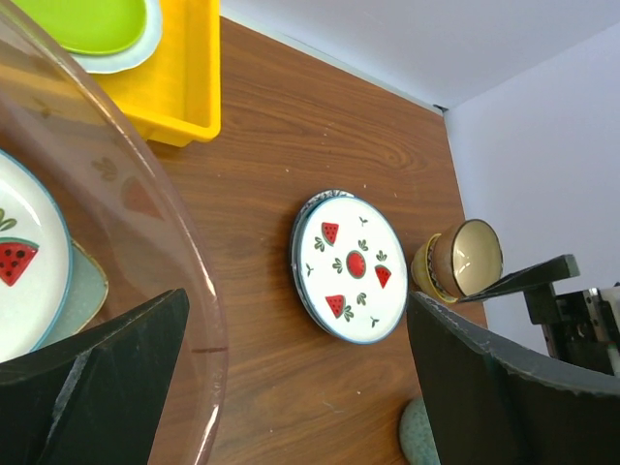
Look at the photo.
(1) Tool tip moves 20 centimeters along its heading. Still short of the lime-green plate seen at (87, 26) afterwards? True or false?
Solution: true
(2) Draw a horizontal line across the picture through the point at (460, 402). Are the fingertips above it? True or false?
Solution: True.
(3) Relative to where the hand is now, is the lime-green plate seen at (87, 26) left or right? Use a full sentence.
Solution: Relative to the gripper, the lime-green plate seen at (87, 26) is on the left.
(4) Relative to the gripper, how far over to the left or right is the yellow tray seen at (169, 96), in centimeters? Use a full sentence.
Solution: The horizontal offset in the image from the tool tip to the yellow tray seen at (169, 96) is 16.2 centimeters to the left.
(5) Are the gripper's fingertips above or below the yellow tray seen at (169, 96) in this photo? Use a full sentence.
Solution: The gripper's fingertips appear below the yellow tray seen at (169, 96) in the photo.
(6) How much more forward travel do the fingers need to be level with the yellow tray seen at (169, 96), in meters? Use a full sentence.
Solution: The forward offset of the yellow tray seen at (169, 96) from the gripper's fingertips along the gripper's pointing direction is 0.336 meters.
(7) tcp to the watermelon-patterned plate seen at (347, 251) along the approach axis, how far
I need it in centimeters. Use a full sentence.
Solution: In the pointing direction, the distance still to close between the jaws and the watermelon-patterned plate seen at (347, 251) is 25.9 centimeters.
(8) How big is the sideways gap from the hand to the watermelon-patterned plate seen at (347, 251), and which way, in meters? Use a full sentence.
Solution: I need to move sideways to line up with the watermelon-patterned plate seen at (347, 251), and the move is 0.054 meters to the right.
